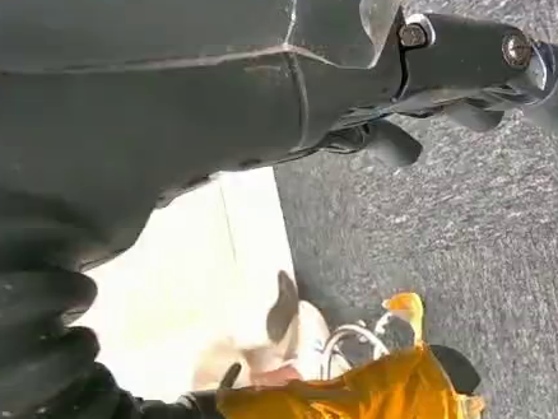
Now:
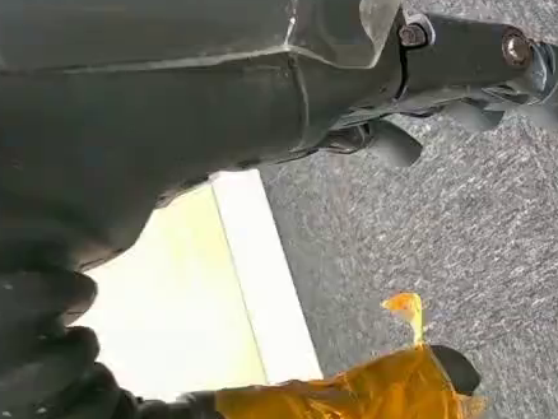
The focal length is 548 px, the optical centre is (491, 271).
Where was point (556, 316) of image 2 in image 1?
[528, 232]
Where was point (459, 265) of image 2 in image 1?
[441, 163]
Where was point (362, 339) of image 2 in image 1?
[333, 219]
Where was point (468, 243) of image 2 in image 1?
[453, 143]
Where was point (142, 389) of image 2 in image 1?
hidden
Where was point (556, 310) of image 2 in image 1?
[529, 226]
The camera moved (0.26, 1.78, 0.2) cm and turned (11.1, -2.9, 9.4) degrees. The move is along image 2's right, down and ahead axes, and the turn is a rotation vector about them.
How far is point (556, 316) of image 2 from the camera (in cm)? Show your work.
In image 1: (528, 232)
Lens distortion: small
Without the rotation = (528, 232) rotated by (-11.1, 2.9, -9.4) degrees = (558, 330)
Shift in y = 330 − 316 = 14 px
Pixels from centre = 330 − 271 = 59 px
Depth = (focal length × move down − pixels from centre × move ahead) ÷ shift = (548 × 1.78 − 59 × 0.2) ÷ 14 = (975.44 − 11.8) ÷ 14 = 963.64 ÷ 14 = 68.8 cm
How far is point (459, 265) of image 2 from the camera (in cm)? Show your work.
In image 1: (441, 163)
Lens distortion: small
Without the rotation = (441, 163) rotated by (-11.1, 2.9, -9.4) degrees = (461, 277)
Shift in y = 277 − 265 = 12 px
Pixels from centre = 277 − 271 = 6 px
Depth = (focal length × move down − pixels from centre × move ahead) ÷ shift = (548 × 1.78 − 6 × 0.2) ÷ 12 = (975.44 − 1.2) ÷ 12 = 974.24 ÷ 12 = 81.2 cm
